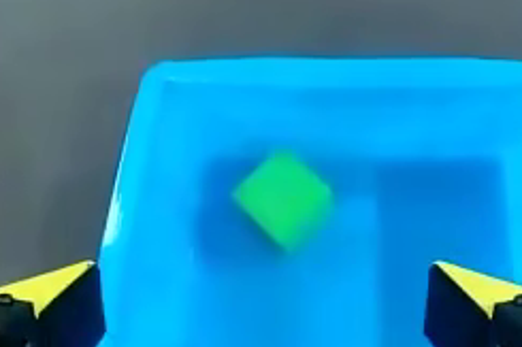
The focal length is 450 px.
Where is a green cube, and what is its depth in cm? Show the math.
Position in the image: (288, 201)
Edge pixels: (259, 225), (312, 172)
Size in pixels = sqrt((312 - 259)**2 + (225 - 172)**2) = 75 px
Real size ~ 3.1 cm
Depth = focal length * real size / size in pixels = 450 * 3.1 / 75 = 18.6 cm
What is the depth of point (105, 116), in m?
0.248
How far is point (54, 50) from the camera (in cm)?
27.9
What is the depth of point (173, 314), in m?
0.175
